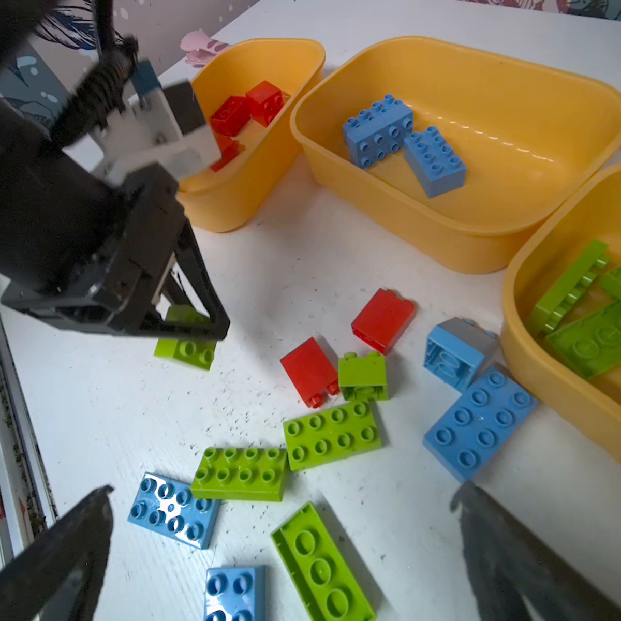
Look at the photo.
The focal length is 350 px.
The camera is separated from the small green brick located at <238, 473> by 23.2 cm.
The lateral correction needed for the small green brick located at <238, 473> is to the left.
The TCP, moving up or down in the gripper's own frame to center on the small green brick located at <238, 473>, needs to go 11.1 cm down.
